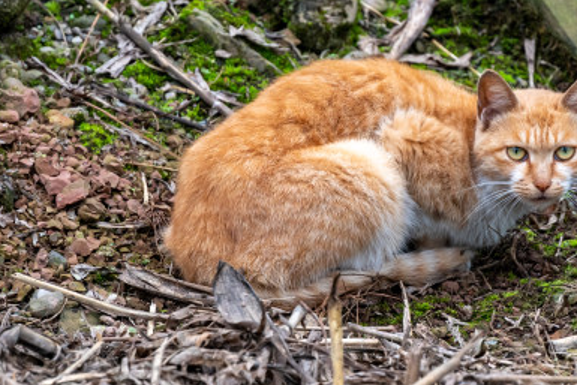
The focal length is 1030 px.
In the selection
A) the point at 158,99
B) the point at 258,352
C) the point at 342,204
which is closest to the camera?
the point at 258,352

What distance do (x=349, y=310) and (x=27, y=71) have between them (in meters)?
2.83

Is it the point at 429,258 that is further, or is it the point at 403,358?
the point at 429,258

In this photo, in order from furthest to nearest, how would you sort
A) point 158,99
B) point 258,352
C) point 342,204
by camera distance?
point 158,99
point 342,204
point 258,352

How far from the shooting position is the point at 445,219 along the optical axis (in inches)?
226

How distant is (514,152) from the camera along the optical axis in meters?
5.51

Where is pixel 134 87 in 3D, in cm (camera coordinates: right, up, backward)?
(-101, 69, -677)

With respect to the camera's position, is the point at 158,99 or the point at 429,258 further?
the point at 158,99

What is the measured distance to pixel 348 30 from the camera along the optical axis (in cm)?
735

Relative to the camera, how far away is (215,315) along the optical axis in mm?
4732

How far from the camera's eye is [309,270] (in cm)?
518

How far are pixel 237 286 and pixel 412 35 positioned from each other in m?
3.35

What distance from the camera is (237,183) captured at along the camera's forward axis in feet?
16.8

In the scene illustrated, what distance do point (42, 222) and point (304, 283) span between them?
1518mm

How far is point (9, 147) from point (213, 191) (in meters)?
1.47

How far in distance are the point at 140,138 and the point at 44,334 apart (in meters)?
2.01

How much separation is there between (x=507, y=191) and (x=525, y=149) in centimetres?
25

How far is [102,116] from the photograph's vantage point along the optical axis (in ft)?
21.3

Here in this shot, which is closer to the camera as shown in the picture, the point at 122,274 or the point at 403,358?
the point at 403,358

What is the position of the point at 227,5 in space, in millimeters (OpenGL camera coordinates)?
(-440, 1343, -7341)

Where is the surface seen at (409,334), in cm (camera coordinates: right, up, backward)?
(56, -66, -476)

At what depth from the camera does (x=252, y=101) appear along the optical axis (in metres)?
6.20

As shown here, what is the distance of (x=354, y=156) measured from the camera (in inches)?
212
